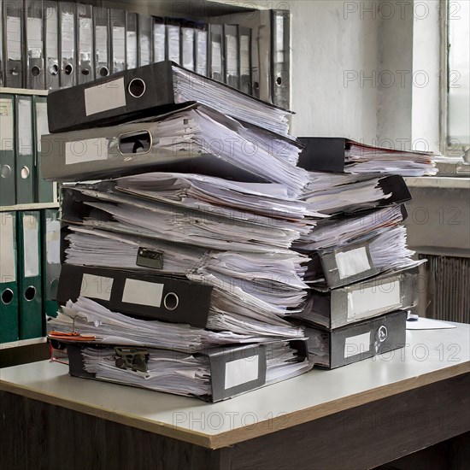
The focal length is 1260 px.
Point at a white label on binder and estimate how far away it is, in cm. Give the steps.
Position in the image: (31, 245)
Endpoints: (30, 214), (32, 277)
Size in pixels = sqrt((32 - 30)**2 + (277 - 214)**2) = 63 px
Physical size ~ 16.6 cm
Depth = focal length * physical size / size in pixels = 1260 * 16.6 / 63 = 332.0 cm
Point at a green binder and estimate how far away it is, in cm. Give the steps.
Position in the image: (30, 274)
Endpoints: (28, 211), (30, 337)
Size in pixels = sqrt((30 - 28)**2 + (337 - 211)**2) = 126 px
Physical size ~ 33.7 cm
Depth = focal length * physical size / size in pixels = 1260 * 33.7 / 126 = 337.0 cm
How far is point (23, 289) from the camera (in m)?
3.339
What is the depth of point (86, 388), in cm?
199.6
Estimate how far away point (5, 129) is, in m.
3.242
